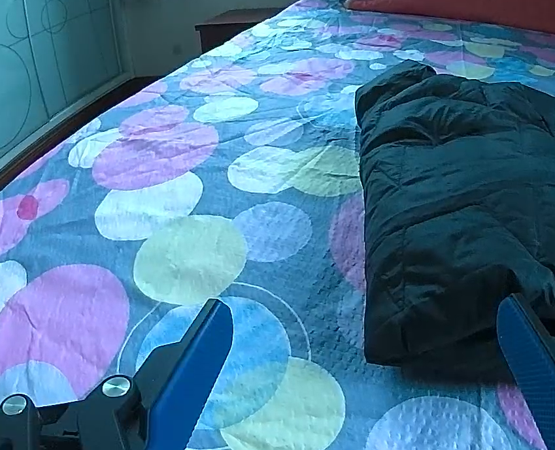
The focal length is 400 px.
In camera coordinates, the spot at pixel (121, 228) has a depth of 14.9 inches.
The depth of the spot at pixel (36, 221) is 15.8 inches.
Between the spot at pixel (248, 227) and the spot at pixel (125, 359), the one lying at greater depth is the spot at pixel (248, 227).
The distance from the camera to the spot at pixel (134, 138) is 20.8 inches.
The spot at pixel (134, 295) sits 12.2 inches from the camera.
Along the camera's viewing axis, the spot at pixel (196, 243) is 13.9 inches out.
